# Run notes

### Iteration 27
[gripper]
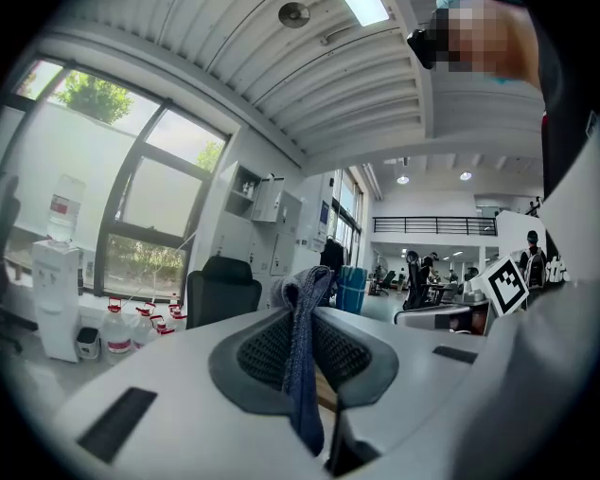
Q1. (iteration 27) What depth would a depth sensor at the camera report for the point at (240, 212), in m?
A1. Estimated at 1.39 metres.

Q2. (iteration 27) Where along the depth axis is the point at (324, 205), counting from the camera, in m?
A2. That's 3.23 metres.


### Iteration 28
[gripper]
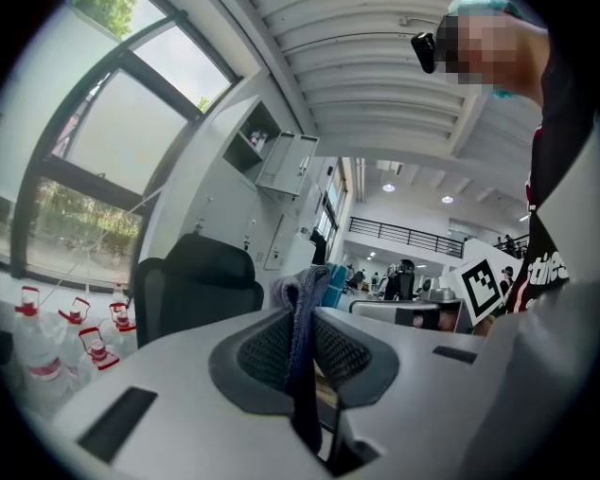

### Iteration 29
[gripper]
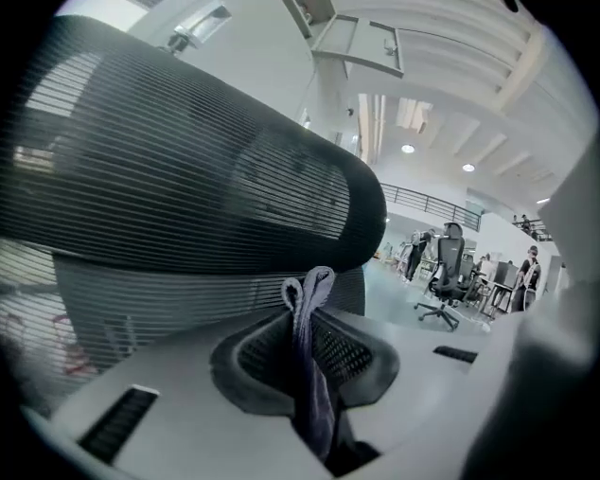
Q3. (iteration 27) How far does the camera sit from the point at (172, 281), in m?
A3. Its depth is about 1.31 metres.

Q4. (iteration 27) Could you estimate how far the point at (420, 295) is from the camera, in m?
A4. That's 1.61 metres.

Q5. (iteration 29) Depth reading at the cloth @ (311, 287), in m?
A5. The cloth @ (311, 287) sits about 0.10 metres away.

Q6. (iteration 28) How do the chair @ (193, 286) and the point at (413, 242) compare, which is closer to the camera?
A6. The chair @ (193, 286) is nearer.

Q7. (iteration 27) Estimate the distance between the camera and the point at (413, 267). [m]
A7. Around 1.66 metres.

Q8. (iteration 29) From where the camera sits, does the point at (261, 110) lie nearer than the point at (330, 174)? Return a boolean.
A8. True

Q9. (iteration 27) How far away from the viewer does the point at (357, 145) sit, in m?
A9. The camera is 1.84 metres from the point at (357, 145).

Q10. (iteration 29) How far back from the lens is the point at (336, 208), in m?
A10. I'd say 0.15 metres.

